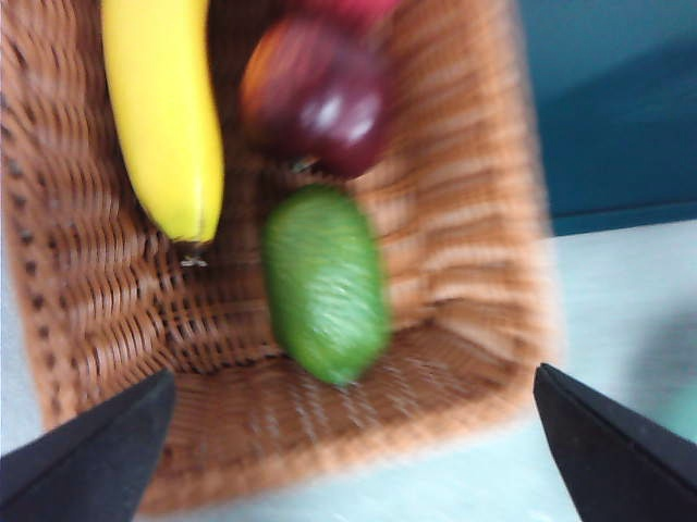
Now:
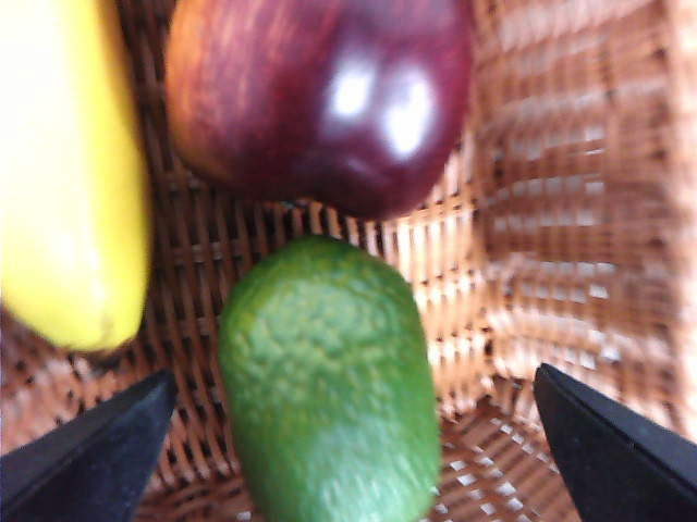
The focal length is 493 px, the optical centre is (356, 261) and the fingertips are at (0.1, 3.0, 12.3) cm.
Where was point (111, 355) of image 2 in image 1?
[198, 248]
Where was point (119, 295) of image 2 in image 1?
[207, 209]
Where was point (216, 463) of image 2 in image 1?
[248, 354]
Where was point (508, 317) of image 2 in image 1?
[441, 256]
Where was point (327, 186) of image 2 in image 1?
[319, 151]
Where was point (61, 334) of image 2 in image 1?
[176, 229]
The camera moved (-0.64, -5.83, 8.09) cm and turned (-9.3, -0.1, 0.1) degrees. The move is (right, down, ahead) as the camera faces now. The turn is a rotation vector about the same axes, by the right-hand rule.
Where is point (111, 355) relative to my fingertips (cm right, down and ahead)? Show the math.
In image 1: (198, 248)
Lens distortion: small
Without the rotation = (198, 248) rotated by (9.3, 0.1, -0.1) degrees = (196, 167)
Disparity in y = 167 − 355 = -188 px
Pixels from centre = 167 − 261 = -94 px
Depth = (focal length × move down − pixels from centre × move ahead) / disparity = (493 × (-5.83) − (-94) × 8.09) / (-188) = (-2874.19 − (-760.46)) / (-188) = -2113.73 / (-188) = 11.2 cm
Right of the camera = (x − centre x) × depth / focal length = (111 − 356) × 11.2 / 493 = -5.6 cm
Down from the camera = (y − centre y) × depth / focal length = (355 − 261) × 11.2 / 493 = 2.1 cm
Offset = (right, down, depth) − fingertips = (-5.6, 2.1, 11.2) − (0.1, 3.0, 12.3) = (-5.7, -0.9, -1.1) cm
If I closed now, would that point be between the fingertips? no
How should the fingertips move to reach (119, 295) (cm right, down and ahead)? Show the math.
In image 1: (207, 209)
Lens distortion: small
Without the rotation = (207, 209) rotated by (9.3, 0.1, -0.1) degrees = (203, 126)
Disparity in y = 126 − 295 = -169 px
Pixels from centre = 126 − 261 = -135 px
Depth = (focal length × move down − pixels from centre × move ahead) / disparity = (493 × (-5.83) − (-135) × 8.09) / (-169) = (-2874.19 − (-1092.15)) / (-169) = -1782.04 / (-169) = 10.5 cm
Right of the camera = (x − centre x) × depth / focal length = (119 − 356) × 10.5 / 493 = -5.0 cm
Down from the camera = (y − centre y) × depth / focal length = (295 − 261) × 10.5 / 493 = 0.7 cm
Offset = (right, down, depth) − fingertips = (-5.0, 0.7, 10.5) − (0.1, 3.0, 12.3) = (-5.1, -2.3, -1.8) cm
If I closed now, would that point be between the fingertips? no
